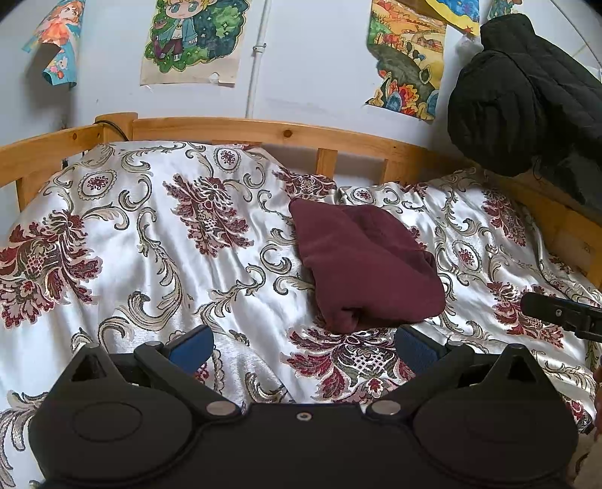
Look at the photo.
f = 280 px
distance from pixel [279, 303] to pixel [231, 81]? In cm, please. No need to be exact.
about 58 cm
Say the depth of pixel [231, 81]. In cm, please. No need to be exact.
about 59 cm
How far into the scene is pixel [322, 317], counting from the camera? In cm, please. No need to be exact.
about 35 cm
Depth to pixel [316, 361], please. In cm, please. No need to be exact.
about 27 cm
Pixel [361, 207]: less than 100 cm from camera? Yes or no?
yes
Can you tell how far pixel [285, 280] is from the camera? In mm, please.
about 398 mm
